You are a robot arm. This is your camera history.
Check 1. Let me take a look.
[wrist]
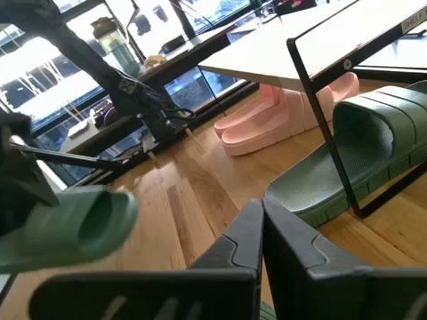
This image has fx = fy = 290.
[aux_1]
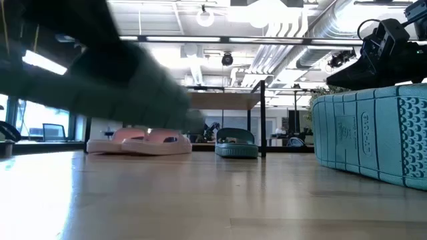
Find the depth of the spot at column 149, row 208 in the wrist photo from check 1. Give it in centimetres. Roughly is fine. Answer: Roughly 50 cm
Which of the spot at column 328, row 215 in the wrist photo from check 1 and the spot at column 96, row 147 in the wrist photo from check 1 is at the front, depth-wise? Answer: The spot at column 328, row 215 in the wrist photo from check 1
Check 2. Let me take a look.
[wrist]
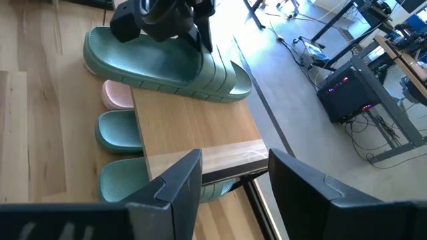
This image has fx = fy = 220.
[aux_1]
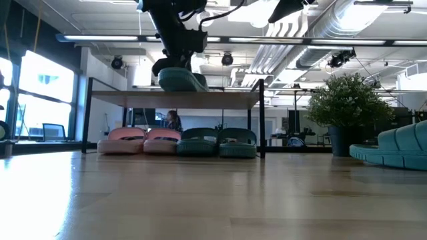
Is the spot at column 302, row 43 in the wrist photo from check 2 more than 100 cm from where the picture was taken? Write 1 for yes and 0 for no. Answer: 1
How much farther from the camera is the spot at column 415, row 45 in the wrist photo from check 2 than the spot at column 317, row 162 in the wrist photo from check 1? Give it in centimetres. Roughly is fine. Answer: 211 cm
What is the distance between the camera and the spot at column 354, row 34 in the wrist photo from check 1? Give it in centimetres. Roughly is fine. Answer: Roughly 23 cm
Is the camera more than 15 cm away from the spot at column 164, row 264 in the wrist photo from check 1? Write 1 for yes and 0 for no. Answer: 1
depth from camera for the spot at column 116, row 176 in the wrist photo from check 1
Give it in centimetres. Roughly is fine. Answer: Roughly 75 cm
